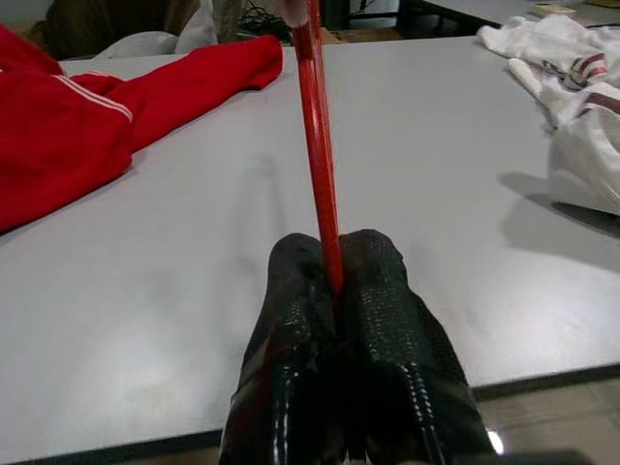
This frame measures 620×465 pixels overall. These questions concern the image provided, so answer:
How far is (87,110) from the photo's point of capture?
34.6cm

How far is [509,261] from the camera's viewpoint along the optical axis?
0.261 m

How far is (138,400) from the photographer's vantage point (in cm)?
17.1

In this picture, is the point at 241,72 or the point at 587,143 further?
the point at 241,72

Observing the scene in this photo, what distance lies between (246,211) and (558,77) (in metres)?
0.465

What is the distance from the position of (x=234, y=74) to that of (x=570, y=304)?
0.438m

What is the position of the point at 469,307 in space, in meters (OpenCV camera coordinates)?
(0.093, 0.047, 0.227)

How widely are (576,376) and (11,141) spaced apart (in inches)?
15.47

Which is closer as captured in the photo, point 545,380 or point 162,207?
point 545,380

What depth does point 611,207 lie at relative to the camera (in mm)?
253

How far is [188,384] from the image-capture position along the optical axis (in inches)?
7.07

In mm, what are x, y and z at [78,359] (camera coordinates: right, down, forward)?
(-112, 64, 188)

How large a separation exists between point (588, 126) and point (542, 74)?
32.8 cm

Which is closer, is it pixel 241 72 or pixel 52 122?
pixel 52 122

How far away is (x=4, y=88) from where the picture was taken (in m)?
0.302

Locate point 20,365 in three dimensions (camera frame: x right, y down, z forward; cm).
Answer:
(-13.8, 6.6, 18.6)

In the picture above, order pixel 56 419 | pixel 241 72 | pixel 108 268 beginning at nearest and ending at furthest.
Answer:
pixel 56 419 < pixel 108 268 < pixel 241 72

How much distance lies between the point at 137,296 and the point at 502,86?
501 mm

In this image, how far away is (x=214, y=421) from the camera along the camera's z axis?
0.557ft

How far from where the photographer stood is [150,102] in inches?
16.89

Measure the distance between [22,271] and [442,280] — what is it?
256 mm

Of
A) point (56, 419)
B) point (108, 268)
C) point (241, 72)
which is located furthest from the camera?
point (241, 72)

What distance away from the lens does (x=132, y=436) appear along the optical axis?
6.32 inches
